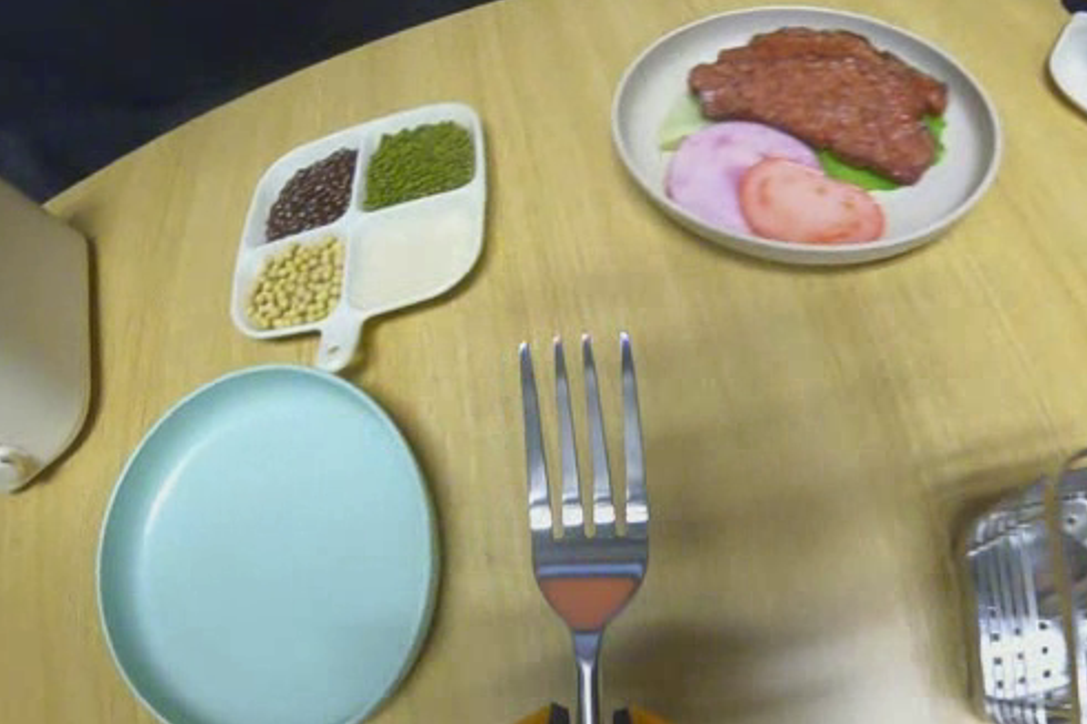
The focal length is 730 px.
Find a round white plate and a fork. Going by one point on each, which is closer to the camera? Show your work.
Round white plate: at (924, 204), depth ≈ 32.0 cm
Fork: at (589, 547), depth ≈ 14.8 cm
Depths: 14.8 < 32.0
Closer: fork
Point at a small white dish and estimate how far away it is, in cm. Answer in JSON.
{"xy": [1081, 45], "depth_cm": 34.1}
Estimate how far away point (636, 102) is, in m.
0.371
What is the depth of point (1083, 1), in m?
0.365
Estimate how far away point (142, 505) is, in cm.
34.6
